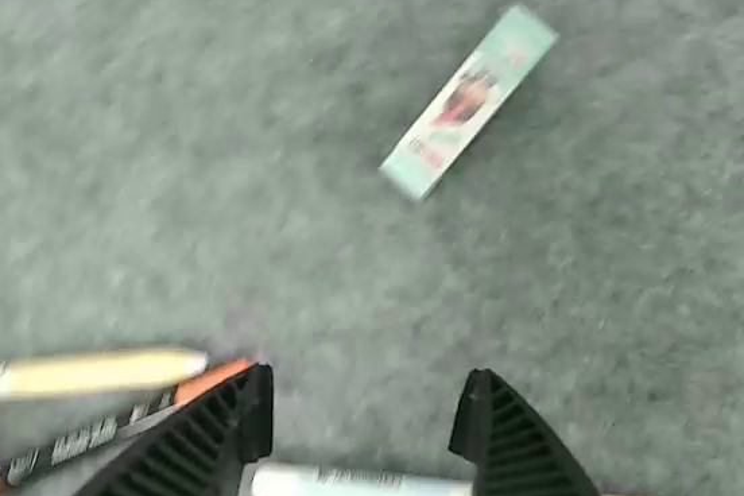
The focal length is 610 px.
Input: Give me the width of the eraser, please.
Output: 0.6 inches
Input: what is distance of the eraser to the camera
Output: 6.9 inches
